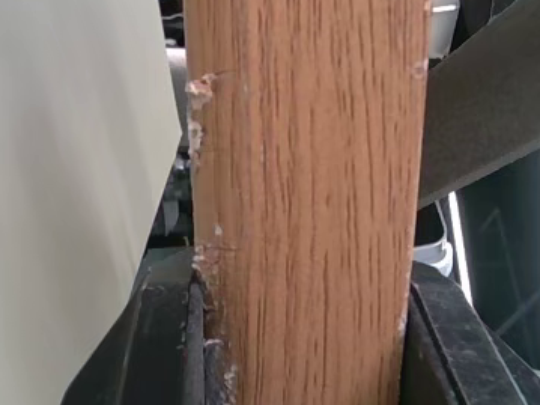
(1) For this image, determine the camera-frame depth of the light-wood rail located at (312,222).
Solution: 7.2 centimeters
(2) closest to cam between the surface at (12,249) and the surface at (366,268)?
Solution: the surface at (366,268)
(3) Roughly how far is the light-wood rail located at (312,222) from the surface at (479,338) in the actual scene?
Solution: 2.4 centimeters
